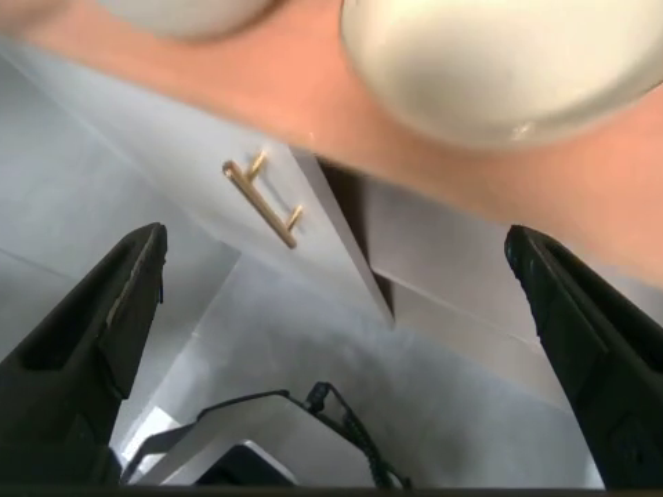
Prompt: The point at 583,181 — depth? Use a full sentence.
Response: From the viewpoint of this photo, the point at 583,181 is 19.0 centimetres away.

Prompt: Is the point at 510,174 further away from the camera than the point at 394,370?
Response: no

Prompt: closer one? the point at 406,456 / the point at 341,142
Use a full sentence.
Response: For the point at 406,456 versus the point at 341,142, closer to the camera is the point at 341,142.

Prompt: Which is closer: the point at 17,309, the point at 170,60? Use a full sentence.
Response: Checking the point at 17,309 against the point at 170,60, the one with less depth is the point at 170,60.

